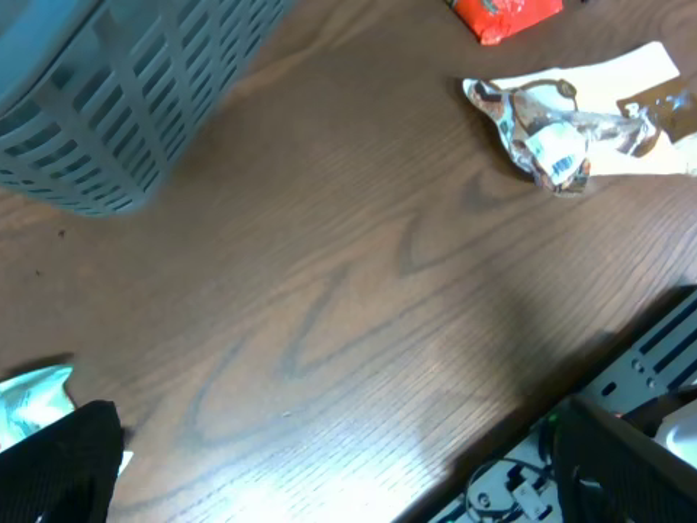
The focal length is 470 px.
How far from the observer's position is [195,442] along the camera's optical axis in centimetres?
37.8

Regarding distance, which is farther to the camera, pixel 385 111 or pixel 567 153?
pixel 385 111

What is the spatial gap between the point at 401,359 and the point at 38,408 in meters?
0.291

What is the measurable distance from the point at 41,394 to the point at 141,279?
0.114 metres

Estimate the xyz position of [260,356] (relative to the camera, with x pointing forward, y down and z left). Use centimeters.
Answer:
(39.9, 8.1, 7.6)

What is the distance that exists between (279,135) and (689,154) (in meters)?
0.377

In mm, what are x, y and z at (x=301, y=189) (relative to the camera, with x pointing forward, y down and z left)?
(429, -66, 44)

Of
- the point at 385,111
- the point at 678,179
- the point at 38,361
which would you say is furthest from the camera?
the point at 678,179

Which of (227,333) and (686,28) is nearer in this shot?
(227,333)

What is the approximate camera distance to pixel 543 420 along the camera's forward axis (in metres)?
0.418

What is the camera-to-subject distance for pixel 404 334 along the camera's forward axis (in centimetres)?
42.5

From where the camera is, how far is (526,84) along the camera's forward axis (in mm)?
485

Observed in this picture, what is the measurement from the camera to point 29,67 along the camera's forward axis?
13.3 cm

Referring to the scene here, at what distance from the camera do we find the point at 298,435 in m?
0.394

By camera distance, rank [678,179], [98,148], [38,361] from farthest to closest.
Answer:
1. [678,179]
2. [38,361]
3. [98,148]

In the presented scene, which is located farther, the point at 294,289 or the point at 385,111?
the point at 385,111

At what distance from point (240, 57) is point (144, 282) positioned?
20.3 centimetres

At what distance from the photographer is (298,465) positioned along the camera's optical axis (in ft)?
1.281

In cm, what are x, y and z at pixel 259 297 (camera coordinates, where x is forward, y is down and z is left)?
(40.7, 3.1, 7.8)

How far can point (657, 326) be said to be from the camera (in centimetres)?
45.6

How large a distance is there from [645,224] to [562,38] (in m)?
0.208

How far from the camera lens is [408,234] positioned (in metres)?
0.441

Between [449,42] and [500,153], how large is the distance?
12.4 centimetres
